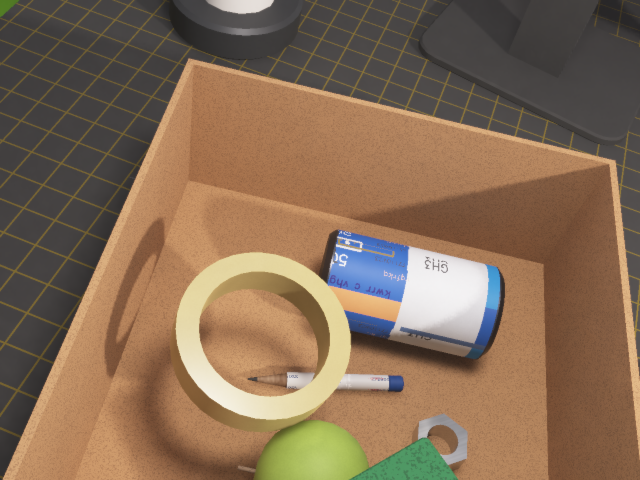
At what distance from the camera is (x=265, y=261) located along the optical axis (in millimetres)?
459

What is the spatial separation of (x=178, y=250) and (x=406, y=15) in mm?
387

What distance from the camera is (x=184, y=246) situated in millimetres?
574

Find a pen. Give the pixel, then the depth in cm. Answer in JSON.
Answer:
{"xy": [346, 384], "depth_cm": 51.5}

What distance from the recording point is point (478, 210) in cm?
58.6

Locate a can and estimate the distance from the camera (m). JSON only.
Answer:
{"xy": [414, 294], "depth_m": 0.506}

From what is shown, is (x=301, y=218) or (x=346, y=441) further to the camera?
(x=301, y=218)

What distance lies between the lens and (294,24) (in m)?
0.723

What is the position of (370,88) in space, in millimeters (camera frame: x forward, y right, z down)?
(723, 47, -141)

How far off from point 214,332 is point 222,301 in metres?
0.026

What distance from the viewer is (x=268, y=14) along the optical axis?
709 mm

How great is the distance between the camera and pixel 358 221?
616 mm

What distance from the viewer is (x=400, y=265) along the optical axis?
0.511 metres

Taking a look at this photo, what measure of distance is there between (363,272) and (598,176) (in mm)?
181

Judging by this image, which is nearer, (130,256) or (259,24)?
(130,256)

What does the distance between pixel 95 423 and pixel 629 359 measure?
318 mm

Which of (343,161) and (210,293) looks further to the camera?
(343,161)

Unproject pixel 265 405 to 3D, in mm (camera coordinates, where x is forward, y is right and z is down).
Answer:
(416, -29, 89)

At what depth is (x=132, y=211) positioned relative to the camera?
44.4 cm
